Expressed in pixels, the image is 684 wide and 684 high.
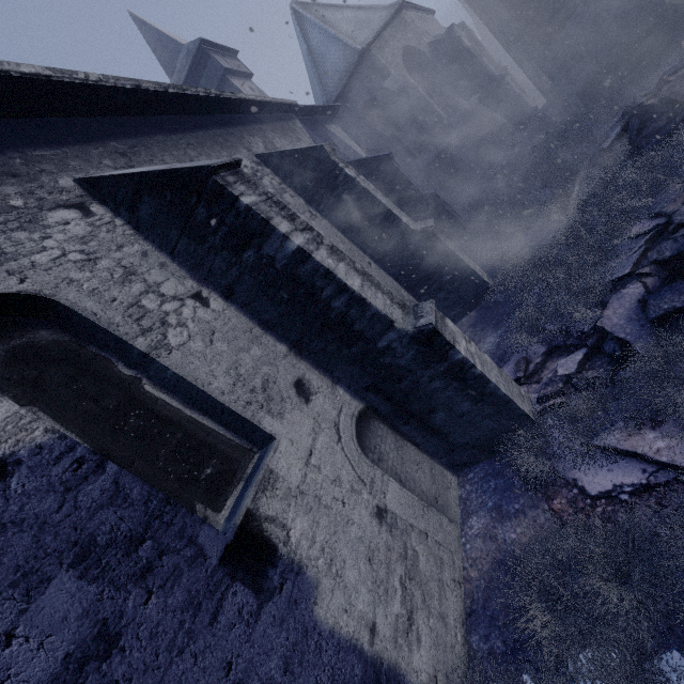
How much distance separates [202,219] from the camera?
3783 millimetres

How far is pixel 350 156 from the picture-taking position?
14219 mm

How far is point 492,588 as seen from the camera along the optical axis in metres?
3.71

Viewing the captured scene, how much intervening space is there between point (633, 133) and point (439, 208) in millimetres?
5144

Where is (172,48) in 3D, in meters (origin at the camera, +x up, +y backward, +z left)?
(16.67, -19.44, 9.63)

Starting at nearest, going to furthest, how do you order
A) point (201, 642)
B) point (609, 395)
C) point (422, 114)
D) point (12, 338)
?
point (201, 642) → point (12, 338) → point (609, 395) → point (422, 114)

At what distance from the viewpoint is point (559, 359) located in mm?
5008

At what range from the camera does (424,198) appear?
11.1 m

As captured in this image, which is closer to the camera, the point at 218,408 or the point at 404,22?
the point at 218,408

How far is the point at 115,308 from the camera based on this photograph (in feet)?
10.7

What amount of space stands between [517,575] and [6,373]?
16.7 feet

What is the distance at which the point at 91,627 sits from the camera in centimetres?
200

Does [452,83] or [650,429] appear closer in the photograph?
[650,429]

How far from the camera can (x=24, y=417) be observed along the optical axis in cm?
237

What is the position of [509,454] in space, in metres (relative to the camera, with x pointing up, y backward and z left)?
(-1.42, -4.31, -2.11)

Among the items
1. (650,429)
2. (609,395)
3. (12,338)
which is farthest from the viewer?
(609,395)

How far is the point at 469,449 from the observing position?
16.0ft

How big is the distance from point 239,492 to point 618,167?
861cm

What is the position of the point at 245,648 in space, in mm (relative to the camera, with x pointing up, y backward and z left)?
(-2142, -2393, 677)

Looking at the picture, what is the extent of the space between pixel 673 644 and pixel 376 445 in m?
2.90

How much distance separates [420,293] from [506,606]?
628 cm

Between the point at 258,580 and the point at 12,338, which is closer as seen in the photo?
the point at 258,580

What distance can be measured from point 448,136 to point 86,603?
17.9 m
